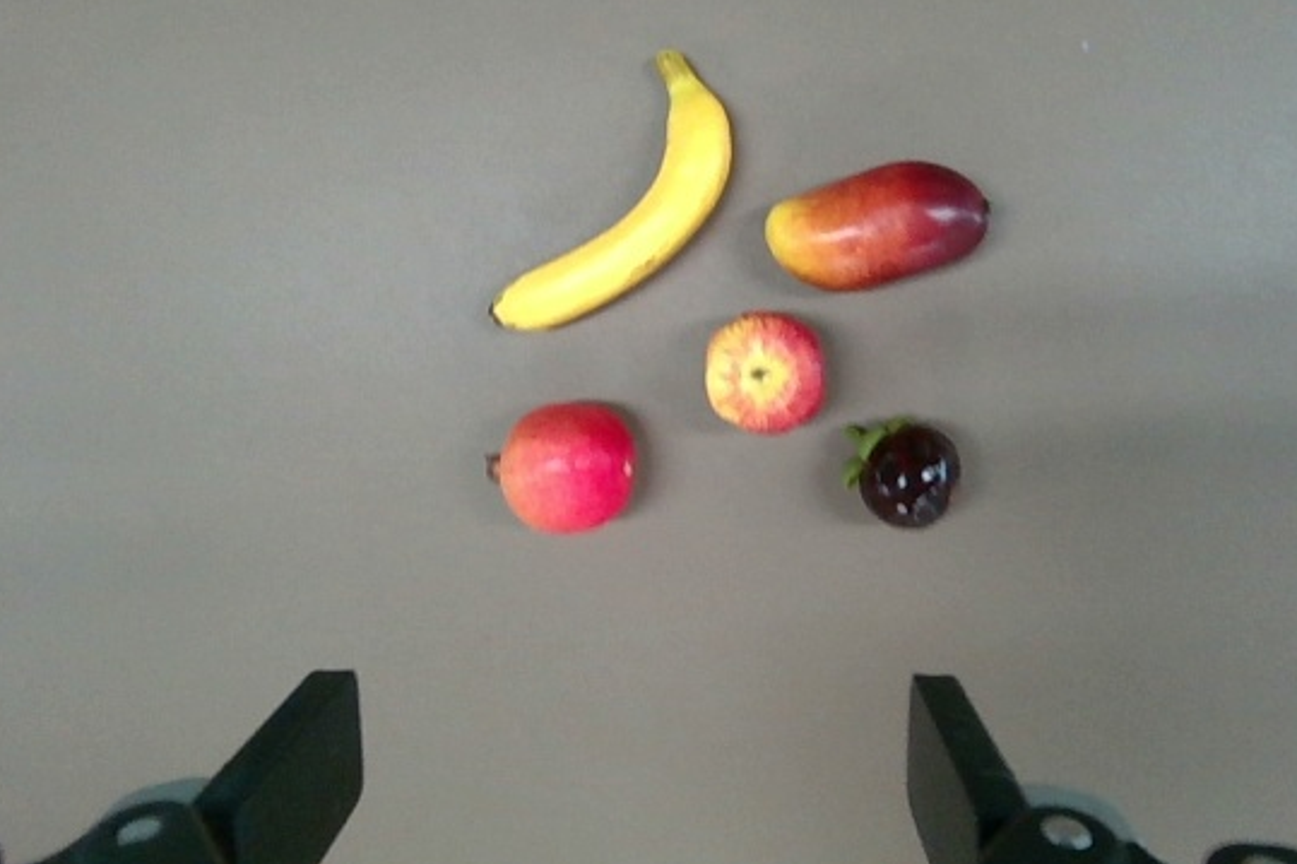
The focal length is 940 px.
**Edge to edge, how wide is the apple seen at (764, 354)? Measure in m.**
0.064 m.

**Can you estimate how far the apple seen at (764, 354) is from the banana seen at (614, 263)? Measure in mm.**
105 mm.

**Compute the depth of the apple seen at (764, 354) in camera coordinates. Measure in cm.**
50.9 cm.

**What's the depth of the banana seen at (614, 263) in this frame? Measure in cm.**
54.1 cm.

